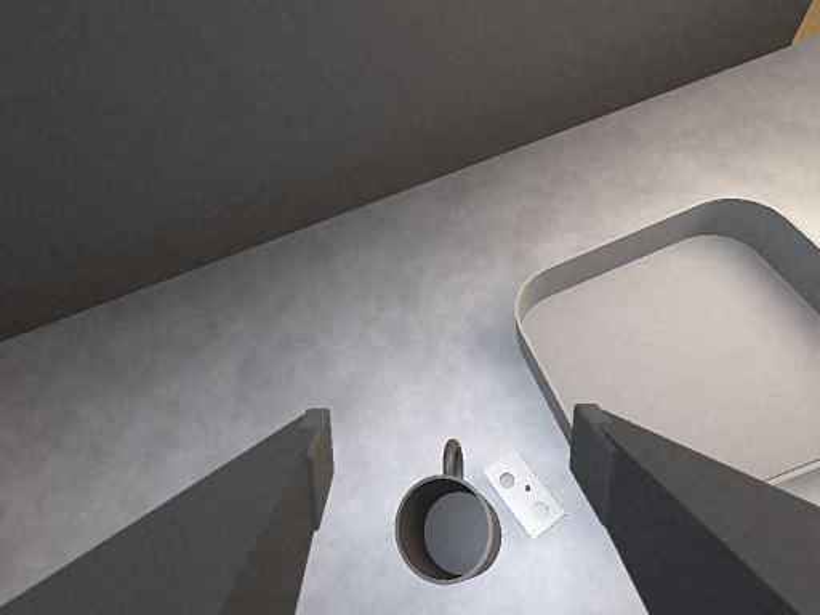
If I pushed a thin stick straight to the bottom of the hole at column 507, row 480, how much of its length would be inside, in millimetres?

11

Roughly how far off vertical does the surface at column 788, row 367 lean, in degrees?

90

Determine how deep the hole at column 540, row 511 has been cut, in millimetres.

8

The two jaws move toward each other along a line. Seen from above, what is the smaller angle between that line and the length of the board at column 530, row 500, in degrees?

57

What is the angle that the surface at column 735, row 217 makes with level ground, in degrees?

90

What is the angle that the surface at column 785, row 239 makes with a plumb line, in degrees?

0

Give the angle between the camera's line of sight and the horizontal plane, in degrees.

58

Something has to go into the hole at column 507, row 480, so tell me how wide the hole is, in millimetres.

15

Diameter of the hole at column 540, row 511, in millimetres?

16

